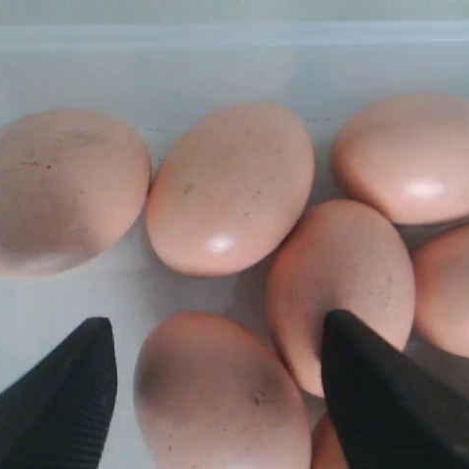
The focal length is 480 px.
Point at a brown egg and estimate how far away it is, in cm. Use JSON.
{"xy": [51, 190], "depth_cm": 11.8}
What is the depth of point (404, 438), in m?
0.07
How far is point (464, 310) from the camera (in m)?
0.14
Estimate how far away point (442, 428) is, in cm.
6.9
